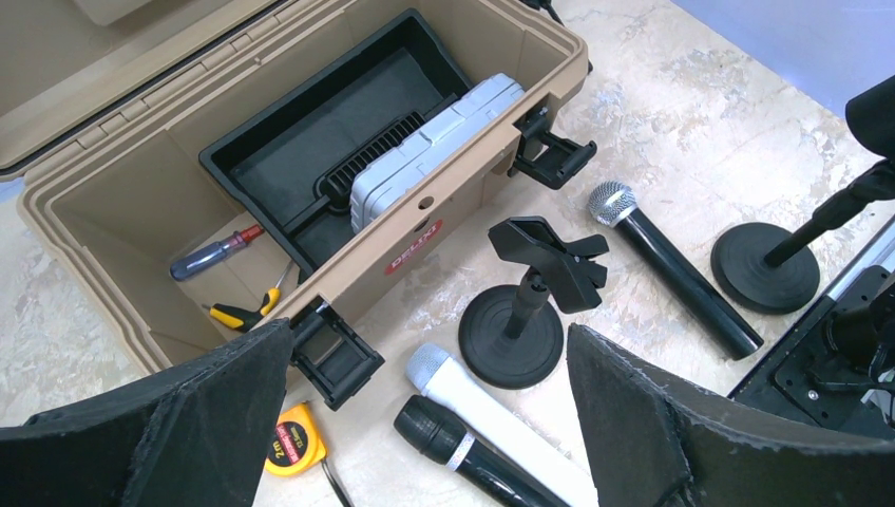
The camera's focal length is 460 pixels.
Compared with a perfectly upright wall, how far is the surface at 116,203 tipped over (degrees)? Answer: 0
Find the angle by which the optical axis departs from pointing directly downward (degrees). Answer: 23
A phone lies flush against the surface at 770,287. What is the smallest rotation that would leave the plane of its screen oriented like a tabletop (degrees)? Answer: 2
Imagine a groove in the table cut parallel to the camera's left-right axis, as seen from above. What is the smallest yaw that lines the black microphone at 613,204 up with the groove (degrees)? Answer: 52
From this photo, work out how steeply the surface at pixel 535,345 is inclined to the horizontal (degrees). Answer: 5
